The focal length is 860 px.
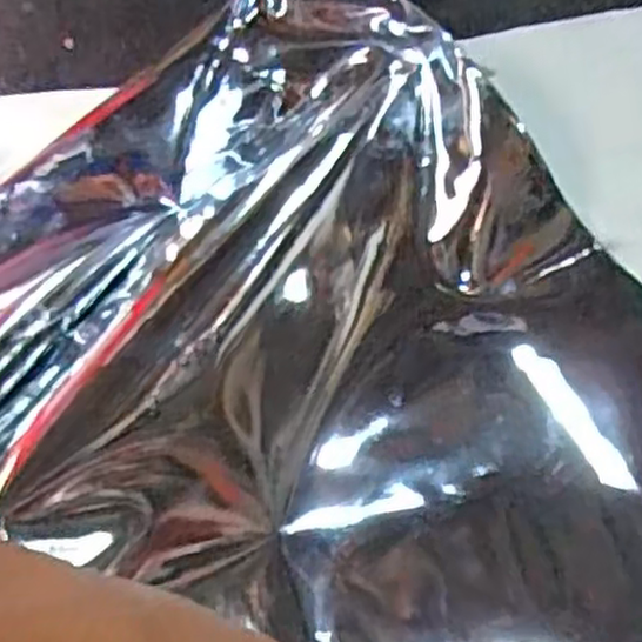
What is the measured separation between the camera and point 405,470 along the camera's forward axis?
52.7 cm

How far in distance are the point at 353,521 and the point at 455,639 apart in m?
0.091

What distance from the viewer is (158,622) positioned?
0.888 feet

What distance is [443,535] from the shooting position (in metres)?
0.508

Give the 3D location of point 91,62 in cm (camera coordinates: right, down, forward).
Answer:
(-18.5, -21.0, 68.3)

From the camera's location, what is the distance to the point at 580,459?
527mm

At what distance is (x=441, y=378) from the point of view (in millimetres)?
559

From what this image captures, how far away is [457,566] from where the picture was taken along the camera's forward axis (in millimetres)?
508

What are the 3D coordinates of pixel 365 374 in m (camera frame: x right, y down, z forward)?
(0.029, 0.032, 0.559)

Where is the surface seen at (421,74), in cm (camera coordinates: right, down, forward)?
(7.0, -17.2, 57.7)

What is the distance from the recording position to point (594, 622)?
0.501 m

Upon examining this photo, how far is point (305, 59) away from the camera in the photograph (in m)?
0.579

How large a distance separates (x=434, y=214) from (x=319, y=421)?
0.523 ft

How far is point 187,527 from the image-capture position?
0.437 meters
